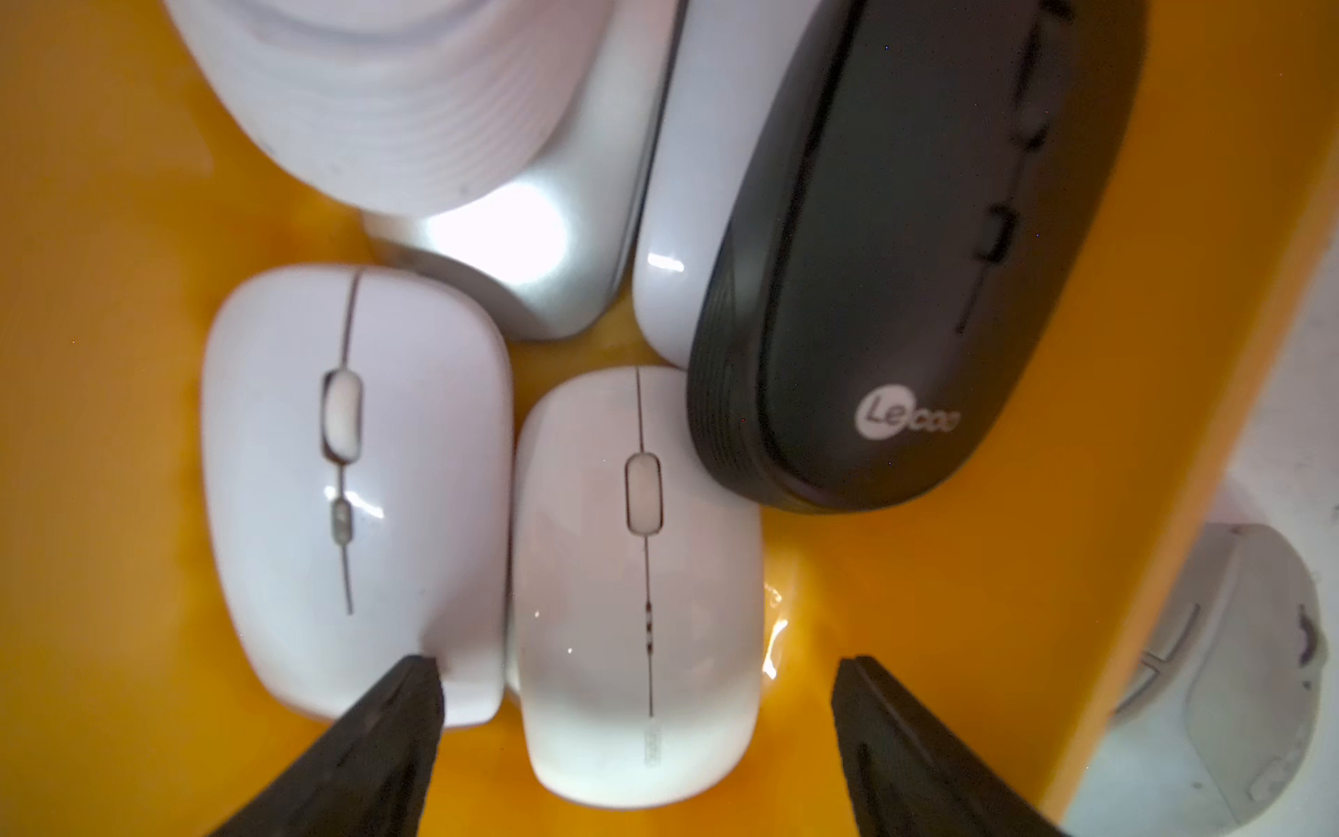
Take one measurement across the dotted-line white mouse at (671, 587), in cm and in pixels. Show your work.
True span ≈ 5.7 cm
Endpoints: (510, 586), (763, 588)
Span in the image = √((763 - 510)² + (588 - 586)²) = 253 px
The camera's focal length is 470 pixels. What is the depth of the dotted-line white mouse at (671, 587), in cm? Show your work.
Depth = focal length · true span / span in the image = 470 · 5.7 / 253 = 10.6 cm
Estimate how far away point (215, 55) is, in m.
0.064
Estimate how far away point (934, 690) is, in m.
0.093
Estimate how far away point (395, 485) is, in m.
0.093
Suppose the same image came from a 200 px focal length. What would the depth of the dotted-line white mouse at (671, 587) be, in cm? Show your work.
Depth = focal length · true span / span in the image = 200 · 5.7 / 253 = 4.5 cm
